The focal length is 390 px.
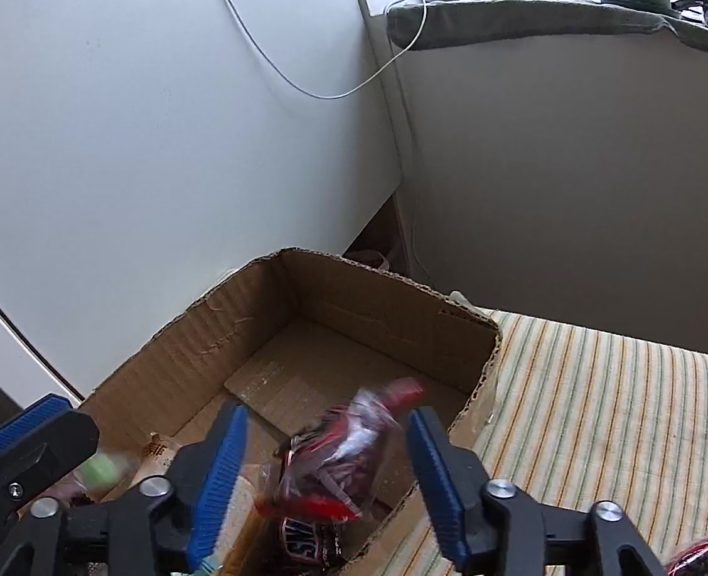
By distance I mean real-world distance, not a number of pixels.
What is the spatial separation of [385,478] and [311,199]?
15.35 inches

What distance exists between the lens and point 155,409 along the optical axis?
0.706 feet

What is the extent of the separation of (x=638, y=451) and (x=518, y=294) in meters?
0.615

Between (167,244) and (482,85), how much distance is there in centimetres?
50.1

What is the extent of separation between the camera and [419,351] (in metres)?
0.216

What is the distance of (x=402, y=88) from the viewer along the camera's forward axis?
592 mm

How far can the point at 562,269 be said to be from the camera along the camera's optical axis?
2.106 ft

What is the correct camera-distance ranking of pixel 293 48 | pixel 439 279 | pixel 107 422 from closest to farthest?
pixel 107 422 → pixel 293 48 → pixel 439 279

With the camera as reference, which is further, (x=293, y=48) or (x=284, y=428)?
(x=293, y=48)

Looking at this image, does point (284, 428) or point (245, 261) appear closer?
point (284, 428)

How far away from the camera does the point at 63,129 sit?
21.3 cm

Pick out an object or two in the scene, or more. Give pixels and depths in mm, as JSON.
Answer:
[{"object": "cardboard box", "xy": [372, 301], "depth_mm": 224}, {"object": "striped cloth", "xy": [636, 421], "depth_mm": 164}, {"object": "white wall panel", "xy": [102, 138], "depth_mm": 245}]

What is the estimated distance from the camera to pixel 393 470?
0.181 meters

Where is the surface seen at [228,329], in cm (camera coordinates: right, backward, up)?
(-8.3, -24.8, -2.7)

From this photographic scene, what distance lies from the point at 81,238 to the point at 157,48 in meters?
0.181

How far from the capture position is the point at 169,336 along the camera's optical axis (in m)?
0.219

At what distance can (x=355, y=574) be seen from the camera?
0.361 ft

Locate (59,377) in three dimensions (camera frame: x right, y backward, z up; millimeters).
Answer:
(-236, -239, -69)
